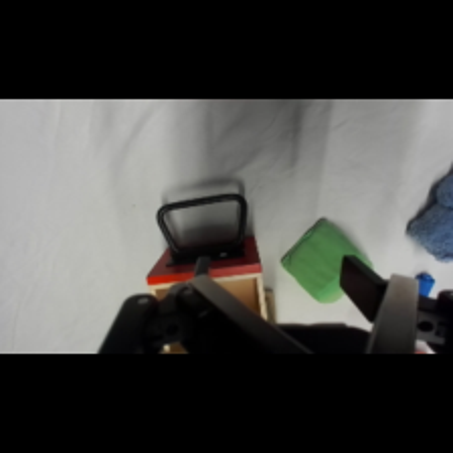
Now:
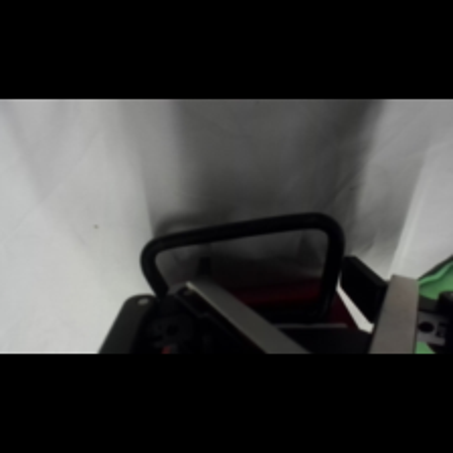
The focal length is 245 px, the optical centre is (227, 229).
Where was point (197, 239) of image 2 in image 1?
[184, 206]
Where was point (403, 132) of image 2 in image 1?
[277, 162]
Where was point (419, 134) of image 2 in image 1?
[284, 163]
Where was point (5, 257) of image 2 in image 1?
[82, 222]
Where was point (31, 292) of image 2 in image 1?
[92, 244]
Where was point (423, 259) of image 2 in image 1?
[301, 225]
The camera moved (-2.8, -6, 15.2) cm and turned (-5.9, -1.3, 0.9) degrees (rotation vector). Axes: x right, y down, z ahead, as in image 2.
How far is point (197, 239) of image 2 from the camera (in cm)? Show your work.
Match in image 1: (184, 206)
Lens distortion: small
With the camera's turn undone = (184, 206) rotated by (5.9, 1.3, -0.9) degrees = (189, 181)
Parallax in y = 181 − 239 = -58 px
Pixels from centre = 181 − 229 = -48 px
Depth = (focal length × move down − pixels from centre × move ahead) / parallax = (245 × (-6) − (-48) × 15.2) / (-58) = (-1470 − (-729.6)) / (-58) = -740.4 / (-58) = 12.8 cm
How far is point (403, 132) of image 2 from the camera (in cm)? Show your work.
Match in image 1: (277, 162)
Lens distortion: small
With the camera's turn undone = (277, 162) rotated by (5.9, 1.3, -0.9) degrees = (283, 133)
Parallax in x = 283 − 403 = -120 px
Pixels from centre = 283 − 227 = 56 px
Depth = (focal length × move right − pixels from centre × move ahead) / parallax = (245 × (-2.8) − 56 × 15.2) / (-120) = (-686 − 851.2) / (-120) = -1537.2 / (-120) = 12.8 cm
